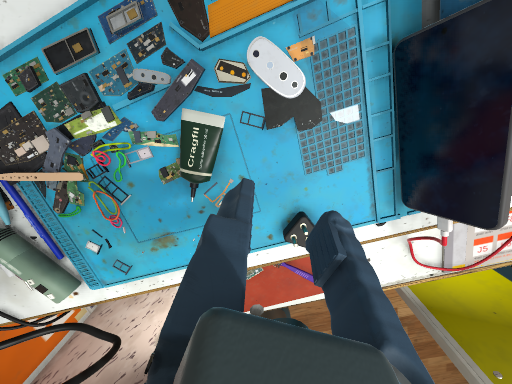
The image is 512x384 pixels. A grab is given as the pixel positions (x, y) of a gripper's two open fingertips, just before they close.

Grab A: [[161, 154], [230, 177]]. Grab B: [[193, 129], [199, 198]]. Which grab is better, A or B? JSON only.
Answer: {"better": "A", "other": "slips"}

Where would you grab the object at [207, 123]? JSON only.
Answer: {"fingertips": [[166, 151], [233, 158]]}

